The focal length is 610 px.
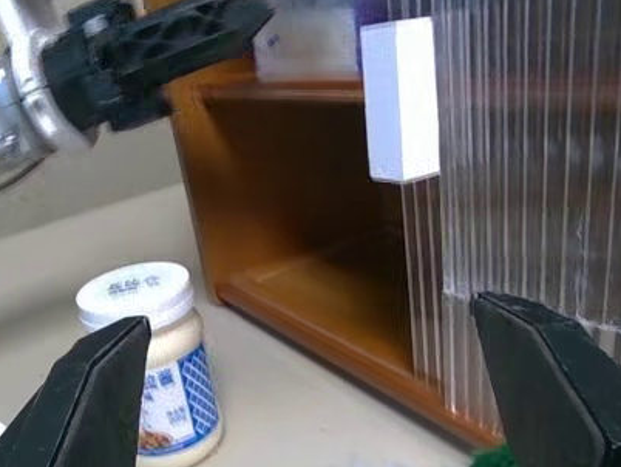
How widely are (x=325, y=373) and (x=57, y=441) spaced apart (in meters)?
0.293

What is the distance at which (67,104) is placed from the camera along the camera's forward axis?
29.9 centimetres

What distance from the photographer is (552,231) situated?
218 mm

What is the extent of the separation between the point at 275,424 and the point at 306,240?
19.9 cm

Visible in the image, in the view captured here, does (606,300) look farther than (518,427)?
Yes

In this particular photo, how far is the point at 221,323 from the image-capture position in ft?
1.385

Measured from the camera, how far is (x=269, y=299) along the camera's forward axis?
402 millimetres

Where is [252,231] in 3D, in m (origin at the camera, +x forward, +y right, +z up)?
(0.453, -0.043, 0.001)

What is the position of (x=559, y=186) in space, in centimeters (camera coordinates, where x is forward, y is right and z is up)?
(21.3, 8.2, 1.5)

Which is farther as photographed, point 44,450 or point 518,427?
point 518,427

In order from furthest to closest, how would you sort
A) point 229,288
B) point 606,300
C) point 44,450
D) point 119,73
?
1. point 229,288
2. point 119,73
3. point 606,300
4. point 44,450

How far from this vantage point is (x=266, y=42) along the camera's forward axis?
363mm

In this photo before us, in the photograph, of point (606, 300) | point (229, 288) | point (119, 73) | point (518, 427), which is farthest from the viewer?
point (229, 288)

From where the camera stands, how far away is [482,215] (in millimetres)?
239

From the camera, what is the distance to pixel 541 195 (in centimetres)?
21.9

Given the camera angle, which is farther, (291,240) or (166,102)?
(291,240)

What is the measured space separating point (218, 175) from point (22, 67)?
0.163 meters

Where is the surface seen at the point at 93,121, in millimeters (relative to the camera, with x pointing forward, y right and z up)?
(306, -111, 58)

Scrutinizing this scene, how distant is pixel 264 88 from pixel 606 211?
0.195 m

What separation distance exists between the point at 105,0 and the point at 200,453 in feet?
0.738

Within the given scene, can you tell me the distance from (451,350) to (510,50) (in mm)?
120

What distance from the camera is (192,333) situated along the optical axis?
270 mm

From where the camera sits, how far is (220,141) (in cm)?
42.3
